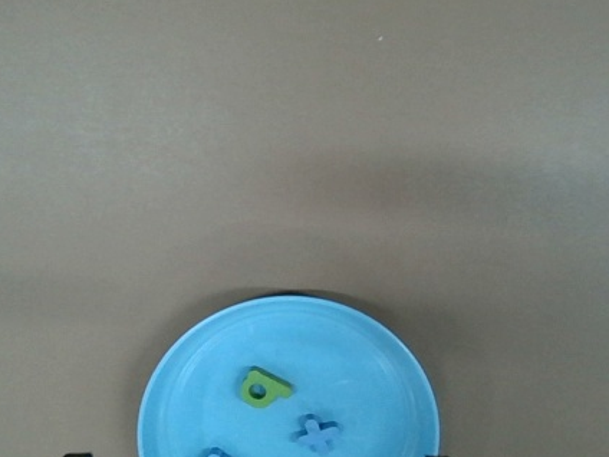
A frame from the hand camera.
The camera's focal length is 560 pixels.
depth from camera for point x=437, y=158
about 366 mm
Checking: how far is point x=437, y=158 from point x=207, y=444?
about 250 mm
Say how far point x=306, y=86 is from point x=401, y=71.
about 60 mm
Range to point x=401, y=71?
about 358 mm
